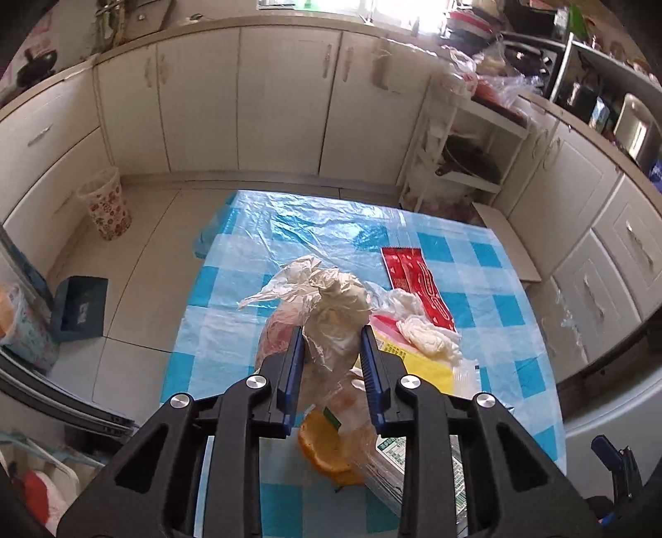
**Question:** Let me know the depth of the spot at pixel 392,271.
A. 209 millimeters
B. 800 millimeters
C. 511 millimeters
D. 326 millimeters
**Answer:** D.

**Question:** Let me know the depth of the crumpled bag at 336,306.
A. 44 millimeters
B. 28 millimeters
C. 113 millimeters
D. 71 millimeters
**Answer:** C.

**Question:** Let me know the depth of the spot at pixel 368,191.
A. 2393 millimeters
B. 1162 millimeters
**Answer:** B.

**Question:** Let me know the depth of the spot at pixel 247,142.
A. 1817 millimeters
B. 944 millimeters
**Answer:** B.

